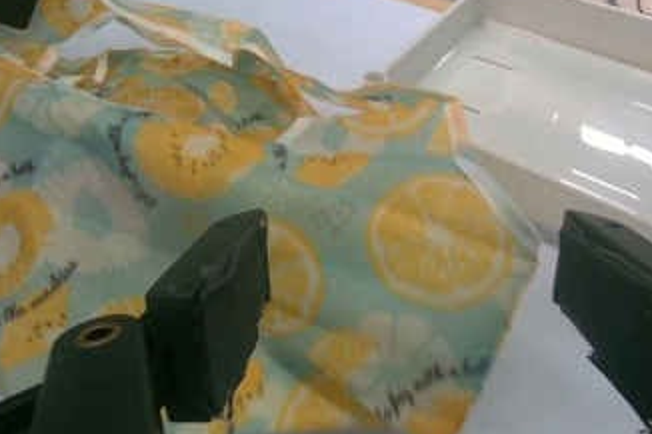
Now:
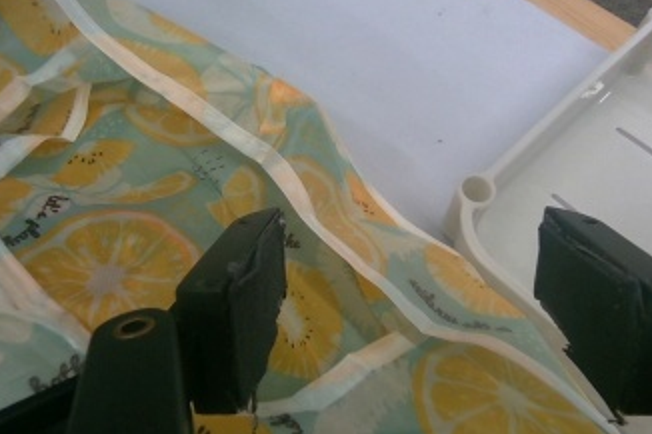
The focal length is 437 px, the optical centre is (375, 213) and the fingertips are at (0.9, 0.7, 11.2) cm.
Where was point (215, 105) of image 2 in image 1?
[196, 37]
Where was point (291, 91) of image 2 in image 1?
[242, 24]
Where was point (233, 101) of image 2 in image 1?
[207, 34]
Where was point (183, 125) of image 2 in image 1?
[175, 65]
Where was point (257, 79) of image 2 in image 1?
[219, 22]
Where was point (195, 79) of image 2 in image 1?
[180, 25]
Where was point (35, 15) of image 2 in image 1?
[63, 14]
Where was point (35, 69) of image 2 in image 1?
[63, 40]
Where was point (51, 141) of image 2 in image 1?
[86, 80]
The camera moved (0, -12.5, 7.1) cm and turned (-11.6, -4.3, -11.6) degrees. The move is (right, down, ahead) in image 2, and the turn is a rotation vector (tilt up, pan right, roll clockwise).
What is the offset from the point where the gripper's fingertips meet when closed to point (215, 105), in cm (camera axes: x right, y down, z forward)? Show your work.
Match in image 1: (196, 37)
Lens distortion: small
With the camera's turn undone = (196, 37) rotated by (11.6, 4.3, 11.6) degrees = (266, -104)
Disparity in y = -104 - 105 = -209 px
Pixels from centre = -104 - 213 = -317 px
Depth = (focal length × move down - pixels from centre × move ahead) / disparity = (437 × (-12.5) - (-317) × 7.1) / (-209) = (-5462.5 - (-2250.7)) / (-209) = -3211.8 / (-209) = 15.4 cm
Right of the camera = (x - centre x) × depth / focal length = (215 - 375) × 15.4 / 437 = -5.6 cm
Down from the camera = (y - centre y) × depth / focal length = (105 - 213) × 15.4 / 437 = -3.8 cm
Offset = (right, down, depth) - fingertips = (-5.6, -3.8, 15.4) - (0.9, 0.7, 11.2) = (-6.5, -4.5, 4.2) cm
Would the fingertips close on that exact spot? no
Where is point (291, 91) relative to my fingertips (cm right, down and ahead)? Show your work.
Match in image 1: (242, 24)
Lens distortion: small
With the camera's turn undone = (242, 24) rotated by (11.6, 4.3, 11.6) degrees = (317, -111)
Disparity in y = -111 - 91 = -202 px
Pixels from centre = -111 - 213 = -324 px
Depth = (focal length × move down - pixels from centre × move ahead) / disparity = (437 × (-12.5) - (-324) × 7.1) / (-202) = (-5462.5 - (-2300.4)) / (-202) = -3162.1 / (-202) = 15.7 cm
Right of the camera = (x - centre x) × depth / focal length = (291 - 375) × 15.7 / 437 = -3.0 cm
Down from the camera = (y - centre y) × depth / focal length = (91 - 213) × 15.7 / 437 = -4.4 cm
Offset = (right, down, depth) - fingertips = (-3.0, -4.4, 15.7) - (0.9, 0.7, 11.2) = (-3.9, -5.1, 4.5) cm
Would the fingertips close on that exact spot? no
